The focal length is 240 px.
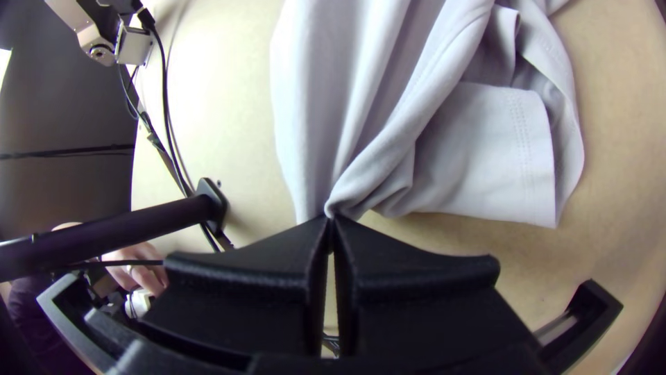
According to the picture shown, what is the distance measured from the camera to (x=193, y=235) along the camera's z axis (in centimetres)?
25.1

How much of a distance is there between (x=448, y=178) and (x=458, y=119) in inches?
1.19

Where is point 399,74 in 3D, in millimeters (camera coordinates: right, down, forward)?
(33, -41, 109)

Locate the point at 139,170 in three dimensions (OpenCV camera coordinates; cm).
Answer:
(-35.3, 2.2, 33.2)

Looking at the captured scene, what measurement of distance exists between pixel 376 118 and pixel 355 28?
52 mm

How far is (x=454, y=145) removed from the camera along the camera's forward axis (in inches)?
4.33

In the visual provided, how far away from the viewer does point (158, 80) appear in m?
0.269

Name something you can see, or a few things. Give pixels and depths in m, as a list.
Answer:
- t-shirt (361, 105): 0.109 m

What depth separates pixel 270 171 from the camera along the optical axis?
18.0 centimetres

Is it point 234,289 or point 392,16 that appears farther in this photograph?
point 392,16

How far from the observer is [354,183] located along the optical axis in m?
0.105

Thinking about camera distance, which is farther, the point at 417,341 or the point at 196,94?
the point at 196,94

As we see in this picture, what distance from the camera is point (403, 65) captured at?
0.357 ft

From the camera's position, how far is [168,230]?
16.7 cm

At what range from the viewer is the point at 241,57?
0.606ft

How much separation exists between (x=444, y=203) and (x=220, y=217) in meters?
0.197

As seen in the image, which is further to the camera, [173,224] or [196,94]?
[196,94]

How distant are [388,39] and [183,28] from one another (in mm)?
279
